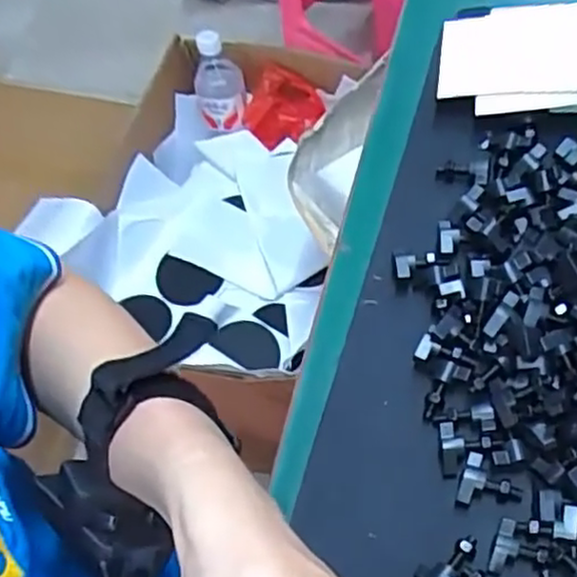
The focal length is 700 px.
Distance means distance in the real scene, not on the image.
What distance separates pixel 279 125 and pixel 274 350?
0.338m

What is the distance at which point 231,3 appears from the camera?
159.8 centimetres

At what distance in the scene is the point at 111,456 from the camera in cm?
29.0

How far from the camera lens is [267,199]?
1023 millimetres

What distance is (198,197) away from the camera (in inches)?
40.58

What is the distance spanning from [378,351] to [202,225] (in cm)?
66.5

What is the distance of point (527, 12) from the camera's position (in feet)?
1.458

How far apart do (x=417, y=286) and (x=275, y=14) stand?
1.323 metres

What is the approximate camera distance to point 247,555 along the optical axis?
0.214 m

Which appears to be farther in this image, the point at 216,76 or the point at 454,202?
the point at 216,76

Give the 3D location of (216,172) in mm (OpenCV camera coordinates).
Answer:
(-91, -151, 1050)

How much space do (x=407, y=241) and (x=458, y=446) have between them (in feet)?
0.414

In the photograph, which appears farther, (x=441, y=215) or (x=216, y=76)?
(x=216, y=76)

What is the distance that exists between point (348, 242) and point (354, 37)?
122.7 centimetres

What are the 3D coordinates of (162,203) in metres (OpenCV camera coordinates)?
(-0.159, -0.104, 1.017)

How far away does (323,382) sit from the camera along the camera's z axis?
0.388m

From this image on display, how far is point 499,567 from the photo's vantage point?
0.297 meters

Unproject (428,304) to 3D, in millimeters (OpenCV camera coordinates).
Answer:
(78, 9, 384)

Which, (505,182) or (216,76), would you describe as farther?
(216,76)

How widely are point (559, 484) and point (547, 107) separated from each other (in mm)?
233

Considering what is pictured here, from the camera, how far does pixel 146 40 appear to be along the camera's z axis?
5.345 ft
